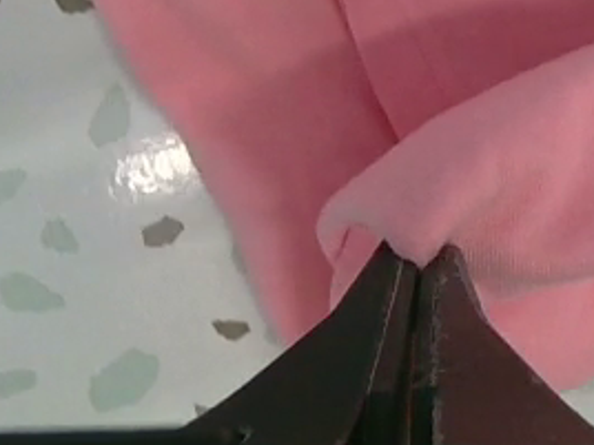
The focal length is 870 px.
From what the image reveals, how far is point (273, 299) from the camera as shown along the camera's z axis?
0.247 m

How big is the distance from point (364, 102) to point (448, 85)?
2.4 centimetres

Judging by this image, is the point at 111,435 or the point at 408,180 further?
the point at 408,180

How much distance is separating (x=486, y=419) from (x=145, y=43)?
0.159 meters

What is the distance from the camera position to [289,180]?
0.765ft

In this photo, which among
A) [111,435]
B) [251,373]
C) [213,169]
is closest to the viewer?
[111,435]

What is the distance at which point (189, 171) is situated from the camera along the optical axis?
232 mm

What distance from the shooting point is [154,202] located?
233mm

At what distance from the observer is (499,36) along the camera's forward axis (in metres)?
0.231

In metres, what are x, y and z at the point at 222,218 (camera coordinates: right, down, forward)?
(-0.019, -0.002, 0.239)

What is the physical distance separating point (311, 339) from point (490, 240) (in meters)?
0.054

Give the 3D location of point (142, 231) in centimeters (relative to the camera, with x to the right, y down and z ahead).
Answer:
(-3.8, 0.2, 23.5)

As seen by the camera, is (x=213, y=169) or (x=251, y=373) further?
(x=251, y=373)

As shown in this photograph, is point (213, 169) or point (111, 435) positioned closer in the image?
point (111, 435)

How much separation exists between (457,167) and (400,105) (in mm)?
93

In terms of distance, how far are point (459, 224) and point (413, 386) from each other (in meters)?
0.056

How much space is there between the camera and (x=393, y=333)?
10.1 cm

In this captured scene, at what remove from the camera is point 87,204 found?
228 millimetres

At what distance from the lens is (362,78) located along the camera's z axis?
0.749ft

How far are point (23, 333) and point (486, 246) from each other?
136 mm

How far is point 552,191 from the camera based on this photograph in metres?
0.146

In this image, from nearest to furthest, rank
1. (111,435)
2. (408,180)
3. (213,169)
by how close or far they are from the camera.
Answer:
(111,435) → (408,180) → (213,169)

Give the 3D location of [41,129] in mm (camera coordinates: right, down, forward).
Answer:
(-59, -23, 218)
